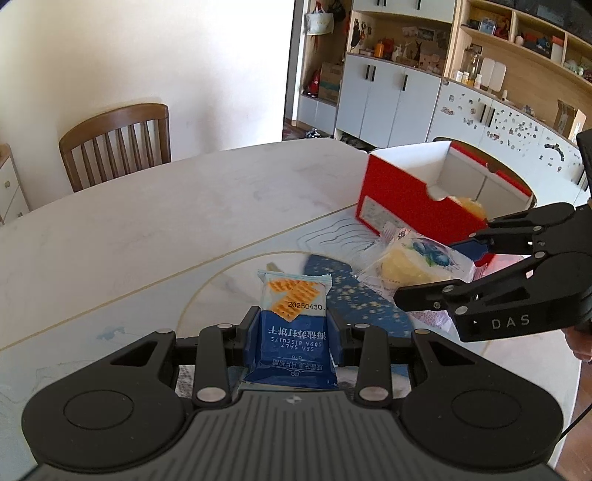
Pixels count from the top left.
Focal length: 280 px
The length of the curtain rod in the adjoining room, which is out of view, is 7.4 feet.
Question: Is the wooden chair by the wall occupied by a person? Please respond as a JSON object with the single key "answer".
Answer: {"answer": "no"}

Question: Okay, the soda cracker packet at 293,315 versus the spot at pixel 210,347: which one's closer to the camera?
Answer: the spot at pixel 210,347

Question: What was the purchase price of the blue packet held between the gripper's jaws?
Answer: The purchase price of the blue packet cannot be determined from the photo.

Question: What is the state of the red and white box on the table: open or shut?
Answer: Open

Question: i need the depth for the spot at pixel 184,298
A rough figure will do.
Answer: about 27cm

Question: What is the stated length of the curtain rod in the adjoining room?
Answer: The stated length of the curtain rod is 7.4 feet.

